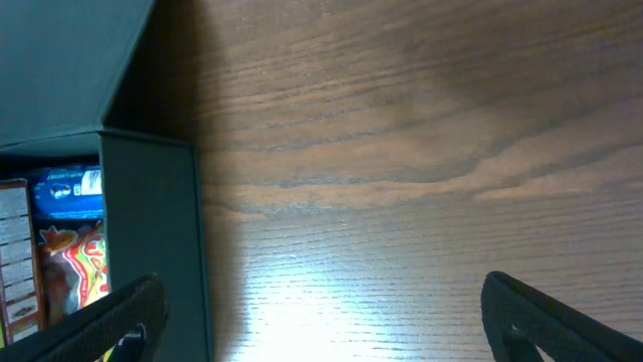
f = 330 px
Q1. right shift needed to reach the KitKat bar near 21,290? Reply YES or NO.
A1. NO.

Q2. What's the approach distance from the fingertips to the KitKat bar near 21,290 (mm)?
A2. 99 millimetres.

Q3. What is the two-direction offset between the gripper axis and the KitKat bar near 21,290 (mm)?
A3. 206 millimetres to the left, then 91 millimetres down.

